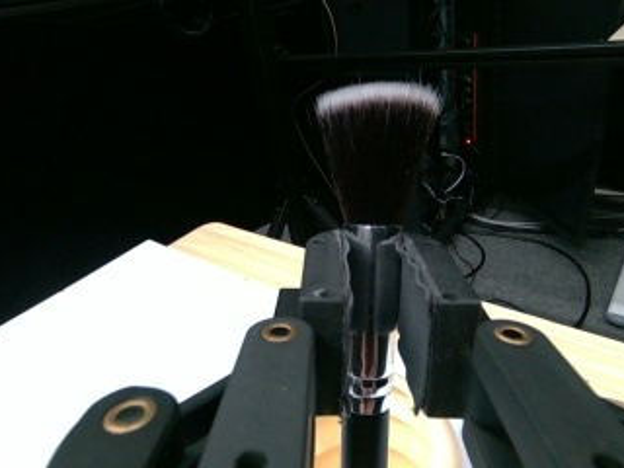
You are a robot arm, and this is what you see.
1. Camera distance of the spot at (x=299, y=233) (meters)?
Around 1.486 m.
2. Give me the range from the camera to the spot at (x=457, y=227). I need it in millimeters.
Maybe 1600 mm.
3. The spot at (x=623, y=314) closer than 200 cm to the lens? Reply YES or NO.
YES
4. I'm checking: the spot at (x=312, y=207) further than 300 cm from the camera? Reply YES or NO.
NO
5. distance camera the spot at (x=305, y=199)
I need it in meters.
1.442 m or so.
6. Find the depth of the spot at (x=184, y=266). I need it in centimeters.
Depth: 51.5 cm.
